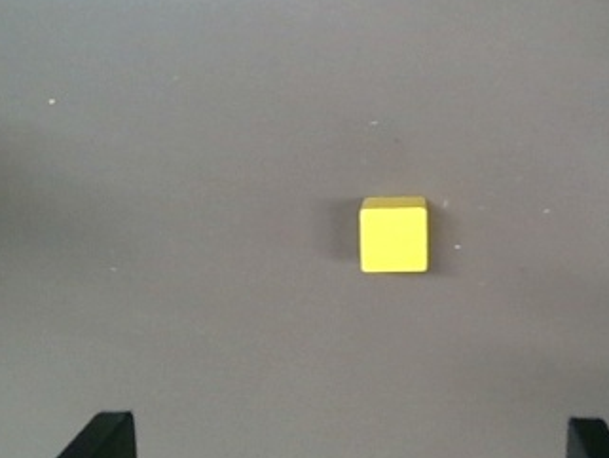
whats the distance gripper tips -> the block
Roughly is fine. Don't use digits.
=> thirty-nine centimetres
